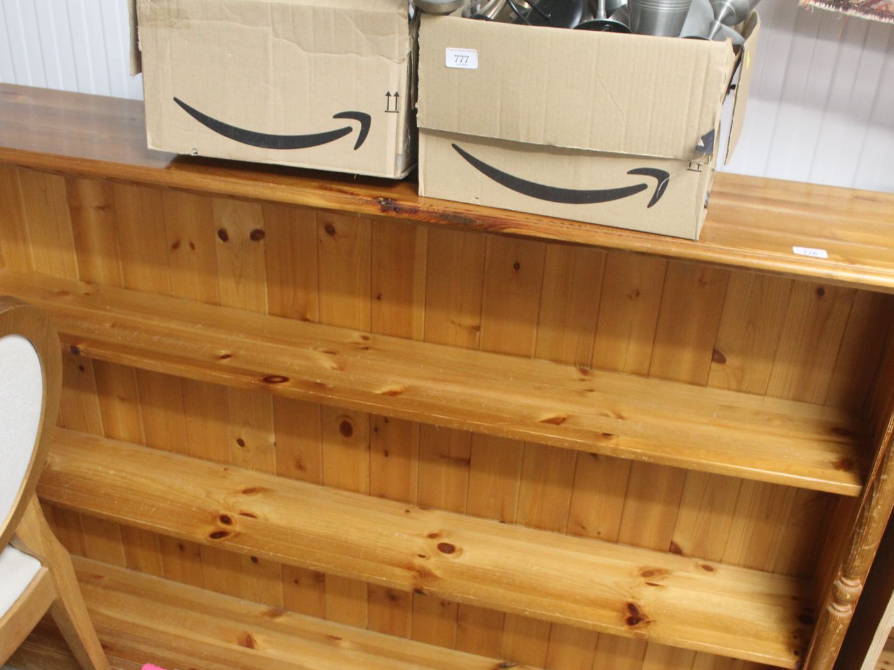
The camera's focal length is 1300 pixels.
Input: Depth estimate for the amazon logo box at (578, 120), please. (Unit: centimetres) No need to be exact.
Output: 162 cm
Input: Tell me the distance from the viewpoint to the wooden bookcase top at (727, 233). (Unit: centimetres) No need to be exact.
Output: 171 cm
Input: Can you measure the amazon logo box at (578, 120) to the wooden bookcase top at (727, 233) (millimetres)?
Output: 257 mm
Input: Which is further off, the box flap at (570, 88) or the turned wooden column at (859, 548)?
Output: The turned wooden column
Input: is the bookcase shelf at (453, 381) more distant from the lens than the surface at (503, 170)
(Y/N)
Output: Y
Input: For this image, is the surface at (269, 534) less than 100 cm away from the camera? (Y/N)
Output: N
